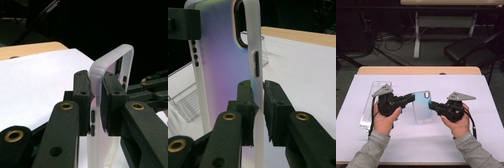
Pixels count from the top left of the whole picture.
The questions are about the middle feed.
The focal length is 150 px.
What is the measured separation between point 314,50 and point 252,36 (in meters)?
0.362

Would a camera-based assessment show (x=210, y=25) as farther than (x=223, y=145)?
Yes

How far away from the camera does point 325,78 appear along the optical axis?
31.6cm

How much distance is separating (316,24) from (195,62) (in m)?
1.788

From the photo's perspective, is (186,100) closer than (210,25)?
No

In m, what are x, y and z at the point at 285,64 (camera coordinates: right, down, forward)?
(0.083, -0.050, 0.387)

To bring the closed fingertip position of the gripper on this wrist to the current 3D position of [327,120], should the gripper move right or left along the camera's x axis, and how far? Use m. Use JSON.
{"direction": "right", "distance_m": 0.117}

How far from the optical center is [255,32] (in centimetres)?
8.3

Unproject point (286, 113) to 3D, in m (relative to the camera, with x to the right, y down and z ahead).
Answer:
(0.017, 0.014, 0.076)

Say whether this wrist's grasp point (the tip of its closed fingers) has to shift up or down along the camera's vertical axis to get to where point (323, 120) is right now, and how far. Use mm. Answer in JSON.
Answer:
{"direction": "down", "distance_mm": 53}

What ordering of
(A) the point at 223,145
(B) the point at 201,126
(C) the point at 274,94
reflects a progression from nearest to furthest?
(A) the point at 223,145, (C) the point at 274,94, (B) the point at 201,126

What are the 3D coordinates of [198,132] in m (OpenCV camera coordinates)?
(-0.105, 0.094, 0.292)

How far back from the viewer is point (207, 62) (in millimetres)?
133

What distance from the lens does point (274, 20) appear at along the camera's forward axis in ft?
4.938

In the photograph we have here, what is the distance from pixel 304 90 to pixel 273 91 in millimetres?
235

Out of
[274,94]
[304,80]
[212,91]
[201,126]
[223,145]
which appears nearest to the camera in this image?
[223,145]

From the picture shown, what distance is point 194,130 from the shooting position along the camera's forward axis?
29.6 cm

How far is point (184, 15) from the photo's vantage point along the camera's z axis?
117 millimetres

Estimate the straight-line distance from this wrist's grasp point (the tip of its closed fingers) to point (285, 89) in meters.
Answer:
0.218

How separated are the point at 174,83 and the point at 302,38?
41.4 cm

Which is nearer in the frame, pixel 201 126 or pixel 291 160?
pixel 291 160

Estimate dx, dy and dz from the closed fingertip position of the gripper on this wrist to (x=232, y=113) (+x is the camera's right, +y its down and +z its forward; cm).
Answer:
(-1.2, 0.8, -4.1)

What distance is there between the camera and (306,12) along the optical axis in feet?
4.769

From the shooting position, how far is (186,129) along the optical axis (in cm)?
30.4

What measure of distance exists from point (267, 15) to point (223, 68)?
1521 millimetres

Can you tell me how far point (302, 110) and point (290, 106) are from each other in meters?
0.212

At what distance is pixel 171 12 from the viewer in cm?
11.8
